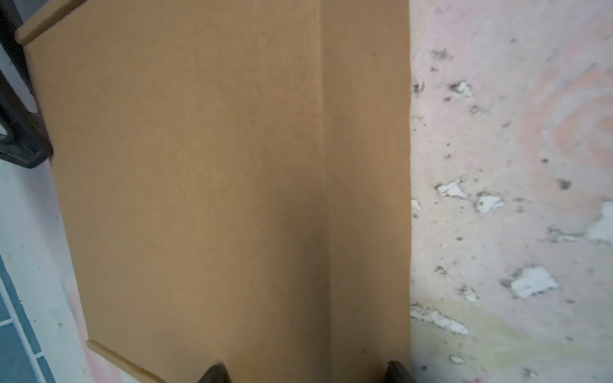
### Looking at this photo, is the point at [411, 167] or the point at [20, 290] farther from where the picture was taken?
The point at [20, 290].

### Check whether the distance from the camera to the point at [544, 315] exceeds 2 inches. True or false?
True.

### Determine the distance from the point at [411, 167] to the point at [20, 290]. [inches]
21.4 inches.

### How much further from the lens than the point at [195, 300] is the point at [38, 289] (inches)?
9.4 inches.

### Along the viewing direction, how far away is the point at [25, 344] (inches)?
14.9 inches.

### How far is the point at [506, 182] from me, looking through this camera (inches)?
3.4 inches.

### How far is the point at [38, 289] to the point at [195, 300] (inches)?
15.7 inches.

### Measure the point at [25, 344] to the point at [544, 315], straight line. [inches]
24.1 inches.

